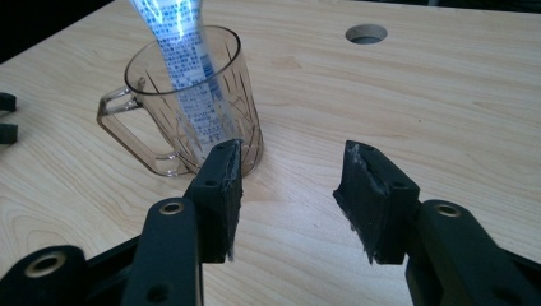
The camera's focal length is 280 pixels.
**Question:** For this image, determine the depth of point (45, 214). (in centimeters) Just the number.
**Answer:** 24.5

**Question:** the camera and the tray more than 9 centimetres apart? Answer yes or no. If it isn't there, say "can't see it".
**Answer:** can't see it

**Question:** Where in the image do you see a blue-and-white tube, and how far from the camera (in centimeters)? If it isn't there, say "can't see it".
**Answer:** (185, 58), 17.1 centimetres

